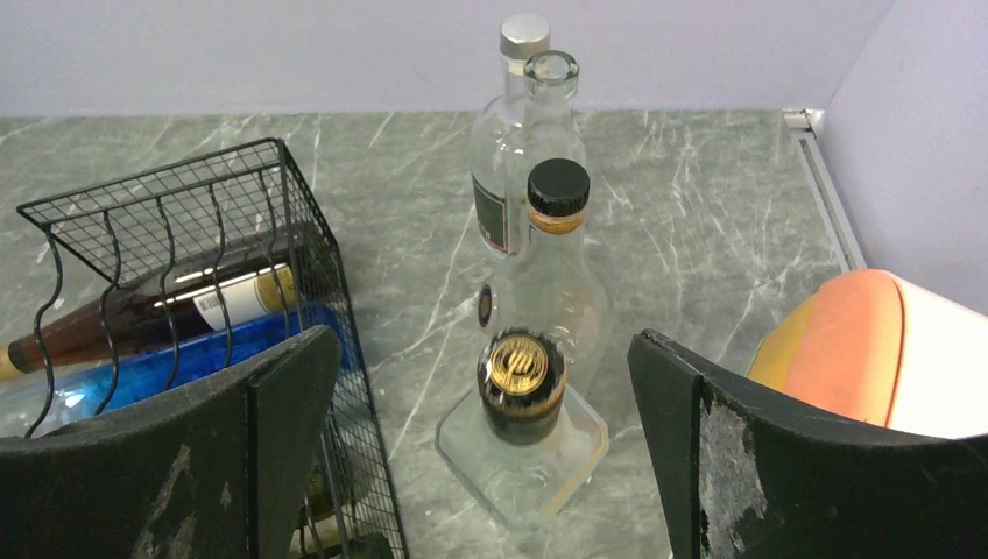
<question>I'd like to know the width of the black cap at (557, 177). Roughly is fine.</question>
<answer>27 mm.</answer>
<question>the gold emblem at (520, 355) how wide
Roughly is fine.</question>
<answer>18 mm.</answer>
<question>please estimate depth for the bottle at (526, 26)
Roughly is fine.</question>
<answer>323 mm.</answer>
